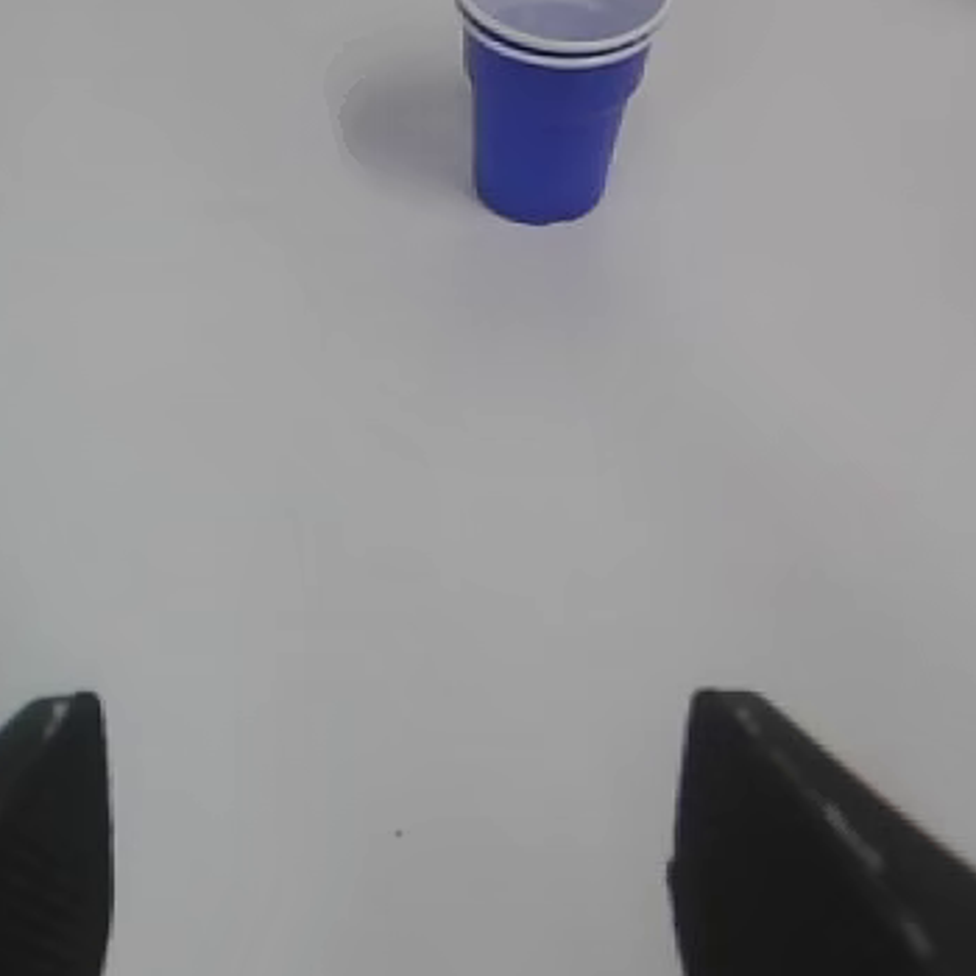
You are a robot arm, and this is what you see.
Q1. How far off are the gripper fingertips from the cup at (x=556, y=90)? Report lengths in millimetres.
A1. 359

